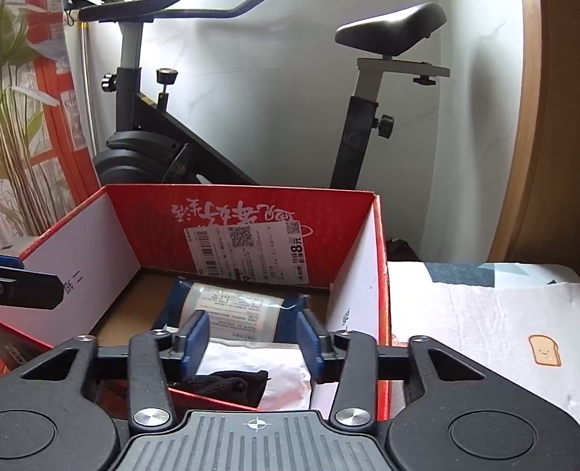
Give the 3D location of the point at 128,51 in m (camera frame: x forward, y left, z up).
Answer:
(0.700, 0.394, 0.467)

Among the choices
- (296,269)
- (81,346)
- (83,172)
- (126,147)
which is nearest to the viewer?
(81,346)

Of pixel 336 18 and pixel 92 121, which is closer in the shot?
pixel 336 18

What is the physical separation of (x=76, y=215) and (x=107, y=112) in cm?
96.0

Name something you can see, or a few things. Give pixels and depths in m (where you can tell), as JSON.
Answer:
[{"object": "blue package", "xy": [233, 301], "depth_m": 0.308}, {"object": "green plant", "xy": [3, 76], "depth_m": 0.432}, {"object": "sheet", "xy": [476, 328], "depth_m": 0.325}, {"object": "black cloth", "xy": [233, 386]}]

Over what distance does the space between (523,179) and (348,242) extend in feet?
1.008

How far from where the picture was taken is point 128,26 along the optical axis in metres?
0.658

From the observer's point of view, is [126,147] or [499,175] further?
[126,147]

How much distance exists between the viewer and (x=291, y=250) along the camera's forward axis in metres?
0.354

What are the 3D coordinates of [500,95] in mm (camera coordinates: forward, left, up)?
(484, -378, 242)

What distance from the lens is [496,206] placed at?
53.1 cm

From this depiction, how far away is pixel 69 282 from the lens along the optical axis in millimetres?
296

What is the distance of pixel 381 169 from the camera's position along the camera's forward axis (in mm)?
1070

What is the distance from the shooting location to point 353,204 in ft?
1.045

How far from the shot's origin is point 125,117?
2.620ft

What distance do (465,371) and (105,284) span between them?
1.225 ft

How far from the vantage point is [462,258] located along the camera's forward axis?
2.372 feet

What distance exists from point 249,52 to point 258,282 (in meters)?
0.826
